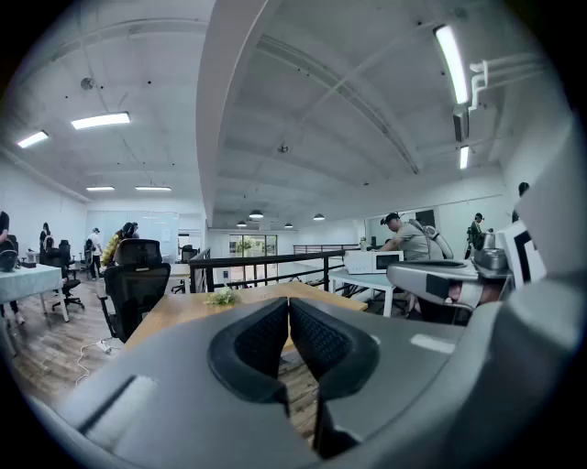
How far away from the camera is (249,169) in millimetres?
4349

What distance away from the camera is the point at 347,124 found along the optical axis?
2.494m

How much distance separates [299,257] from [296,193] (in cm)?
530.6

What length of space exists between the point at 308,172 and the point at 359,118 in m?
2.636

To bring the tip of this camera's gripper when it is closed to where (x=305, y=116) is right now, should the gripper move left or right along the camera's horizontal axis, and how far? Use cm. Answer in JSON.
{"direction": "right", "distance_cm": 30.3}

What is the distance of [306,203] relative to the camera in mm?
7664

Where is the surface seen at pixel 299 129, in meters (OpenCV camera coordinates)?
(0.198, -2.415, 2.766)

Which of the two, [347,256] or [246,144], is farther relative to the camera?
[246,144]

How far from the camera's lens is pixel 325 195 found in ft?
22.488

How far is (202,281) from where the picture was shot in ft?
6.822

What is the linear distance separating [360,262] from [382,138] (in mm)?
3459

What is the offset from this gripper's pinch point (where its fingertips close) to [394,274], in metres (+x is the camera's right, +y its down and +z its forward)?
(0.113, -0.006, 0.025)

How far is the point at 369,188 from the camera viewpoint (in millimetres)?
5728

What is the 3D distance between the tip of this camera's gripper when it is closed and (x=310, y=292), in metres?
1.030

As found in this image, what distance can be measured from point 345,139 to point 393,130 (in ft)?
3.956

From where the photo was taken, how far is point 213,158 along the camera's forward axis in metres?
1.475

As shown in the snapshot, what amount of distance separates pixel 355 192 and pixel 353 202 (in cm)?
50.0

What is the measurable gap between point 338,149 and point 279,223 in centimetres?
501.2

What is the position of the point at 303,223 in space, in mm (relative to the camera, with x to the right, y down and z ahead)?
(684, -581, 7732)

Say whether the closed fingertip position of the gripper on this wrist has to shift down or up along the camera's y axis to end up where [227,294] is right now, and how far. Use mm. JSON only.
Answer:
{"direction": "down", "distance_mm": 365}

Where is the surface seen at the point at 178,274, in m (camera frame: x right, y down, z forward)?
(-1.368, 0.501, 1.375)

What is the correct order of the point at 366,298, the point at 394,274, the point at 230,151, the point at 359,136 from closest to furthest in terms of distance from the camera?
the point at 394,274 → the point at 366,298 → the point at 359,136 → the point at 230,151

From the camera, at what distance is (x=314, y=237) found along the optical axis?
7.557m

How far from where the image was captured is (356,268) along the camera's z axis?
1.479 metres

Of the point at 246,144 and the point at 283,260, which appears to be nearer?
the point at 283,260

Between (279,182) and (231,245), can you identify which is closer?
(279,182)

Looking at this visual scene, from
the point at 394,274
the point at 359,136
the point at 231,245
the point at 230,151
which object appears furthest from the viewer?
the point at 231,245
